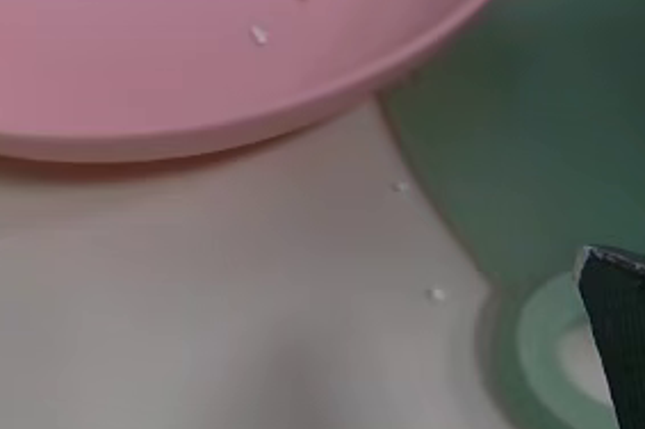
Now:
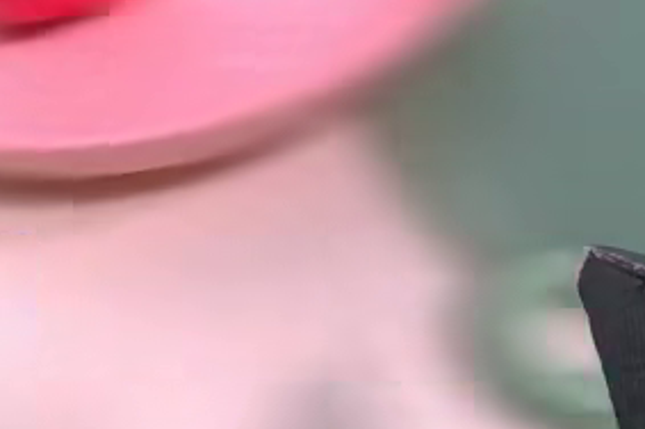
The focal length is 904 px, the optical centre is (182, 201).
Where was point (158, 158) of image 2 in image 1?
[166, 148]
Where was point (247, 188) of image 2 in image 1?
[257, 180]
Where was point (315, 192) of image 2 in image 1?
[329, 189]
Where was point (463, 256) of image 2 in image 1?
[482, 270]
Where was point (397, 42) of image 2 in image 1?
[426, 36]
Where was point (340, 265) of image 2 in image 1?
[354, 273]
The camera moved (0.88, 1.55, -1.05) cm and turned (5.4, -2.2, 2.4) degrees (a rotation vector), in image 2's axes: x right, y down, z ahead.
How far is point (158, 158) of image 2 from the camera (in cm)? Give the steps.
In image 1: (166, 148)
Lens distortion: small
Without the rotation = (166, 148) rotated by (-5.4, 2.2, -2.4) degrees = (200, 233)
Shift in y = 233 - 158 = 75 px
Pixels from centre = 233 - 201 = 32 px
Depth = (focal length * move down - pixels from centre * move ahead) / shift = (904 * 1.55 - 32 * (-1.05)) / 75 = (1401.2 - (-33.6)) / 75 = 1434.8 / 75 = 19.1 cm
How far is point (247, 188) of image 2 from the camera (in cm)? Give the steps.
In image 1: (257, 180)
Lens distortion: small
Without the rotation = (257, 180) rotated by (-5.4, 2.2, -2.4) degrees = (293, 262)
Shift in y = 262 - 188 = 74 px
Pixels from centre = 262 - 201 = 61 px
Depth = (focal length * move down - pixels from centre * move ahead) / shift = (904 * 1.55 - 61 * (-1.05)) / 74 = (1401.2 - (-64.05)) / 74 = 1465.25 / 74 = 19.8 cm
